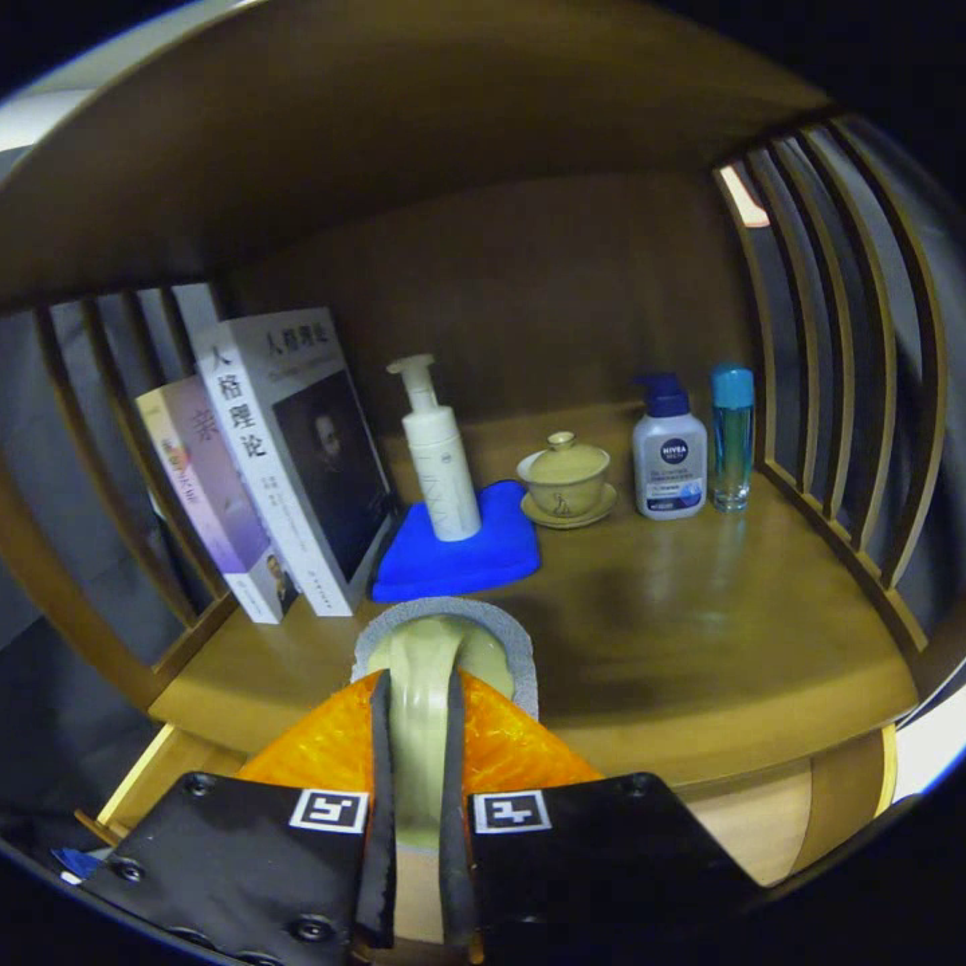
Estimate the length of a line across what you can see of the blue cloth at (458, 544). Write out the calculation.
Actual size ~ 13.3 cm
Edges: (379, 568), (531, 524)
Size in the image = sqrt((531 - 379)**2 + (568 - 524)**2) = 158 px
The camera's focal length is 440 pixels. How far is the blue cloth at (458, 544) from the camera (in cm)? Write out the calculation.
Distance from the camera = focal length * actual size / size in the image = 440 * 13.3 / 158 = 37.0 cm
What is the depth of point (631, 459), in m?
0.423
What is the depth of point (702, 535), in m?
0.320
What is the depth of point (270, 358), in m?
0.285
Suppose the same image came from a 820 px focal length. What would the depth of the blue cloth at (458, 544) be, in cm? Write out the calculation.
Distance from the camera = focal length * actual size / size in the image = 820 * 13.3 / 158 = 69.0 cm
